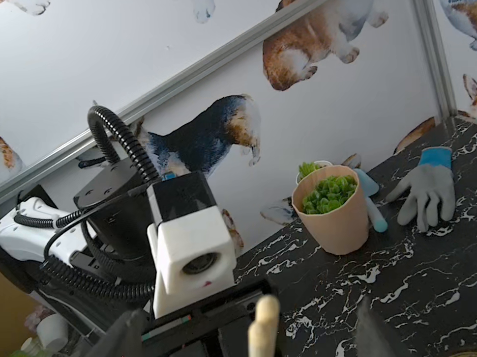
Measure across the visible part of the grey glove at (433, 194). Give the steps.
Physical size ≈ 11.5 cm
Opposite edges: (408, 173), (454, 211)
Size in the image = sqrt((454 - 408)^2 + (211 - 173)^2) = 60 px
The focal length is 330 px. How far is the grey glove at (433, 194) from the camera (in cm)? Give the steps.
Depth = focal length * physical size / size in the image = 330 * 11.5 / 60 = 63.2 cm
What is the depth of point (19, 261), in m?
0.40
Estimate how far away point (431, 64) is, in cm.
81.1
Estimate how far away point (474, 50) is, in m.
0.72
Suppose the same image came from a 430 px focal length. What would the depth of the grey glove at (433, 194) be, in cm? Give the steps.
Depth = focal length * physical size / size in the image = 430 * 11.5 / 60 = 82.4 cm
